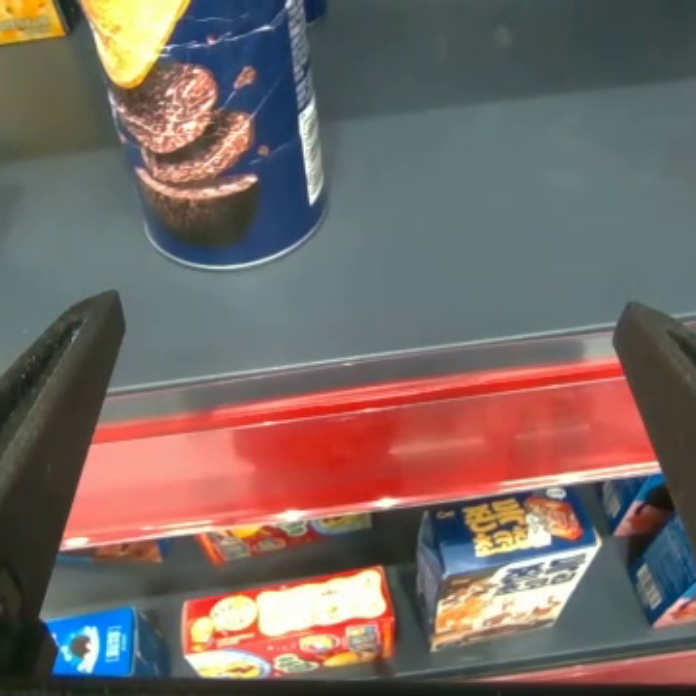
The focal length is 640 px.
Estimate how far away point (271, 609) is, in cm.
45.5
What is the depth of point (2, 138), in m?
0.282
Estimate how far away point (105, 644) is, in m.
0.445
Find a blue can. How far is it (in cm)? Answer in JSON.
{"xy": [205, 58], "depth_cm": 16.2}
